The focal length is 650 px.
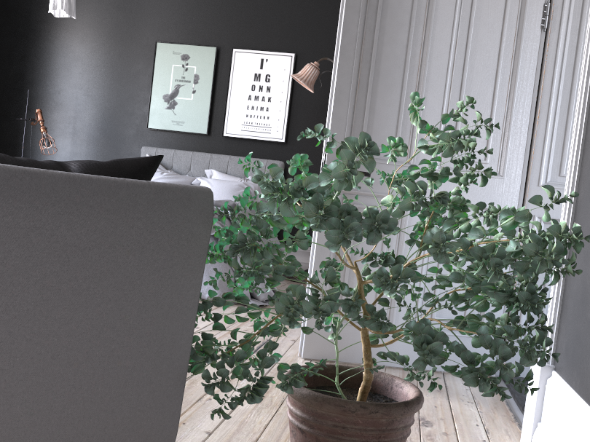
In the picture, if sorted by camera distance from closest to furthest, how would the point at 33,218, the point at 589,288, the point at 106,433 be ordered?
the point at 33,218 → the point at 106,433 → the point at 589,288

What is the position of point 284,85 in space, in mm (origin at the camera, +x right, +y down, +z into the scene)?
(-125, -1610, 7724)

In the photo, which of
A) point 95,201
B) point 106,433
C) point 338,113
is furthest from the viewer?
point 338,113

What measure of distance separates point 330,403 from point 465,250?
1.70ft

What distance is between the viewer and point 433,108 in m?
3.36

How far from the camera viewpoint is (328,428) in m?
1.55

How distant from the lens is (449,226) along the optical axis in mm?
1418

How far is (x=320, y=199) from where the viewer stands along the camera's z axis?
1.14 m

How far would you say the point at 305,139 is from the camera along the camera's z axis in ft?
25.4

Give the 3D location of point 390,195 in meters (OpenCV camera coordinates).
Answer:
(0.19, -0.05, 1.27)

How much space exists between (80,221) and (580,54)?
3.12m

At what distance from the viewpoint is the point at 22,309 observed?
1.05 m

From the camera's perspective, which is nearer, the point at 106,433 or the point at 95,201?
the point at 95,201

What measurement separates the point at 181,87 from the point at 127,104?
0.75m

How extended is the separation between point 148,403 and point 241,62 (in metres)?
6.95

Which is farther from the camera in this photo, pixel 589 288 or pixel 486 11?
pixel 486 11

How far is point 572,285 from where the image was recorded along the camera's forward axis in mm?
2150

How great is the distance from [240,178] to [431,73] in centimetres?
440

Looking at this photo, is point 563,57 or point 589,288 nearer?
point 589,288

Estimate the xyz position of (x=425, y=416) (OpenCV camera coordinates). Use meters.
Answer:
(0.53, 0.80, 2.61)

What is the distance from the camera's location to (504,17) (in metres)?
3.40

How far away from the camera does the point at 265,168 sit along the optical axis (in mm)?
7647

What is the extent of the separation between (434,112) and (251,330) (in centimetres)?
168
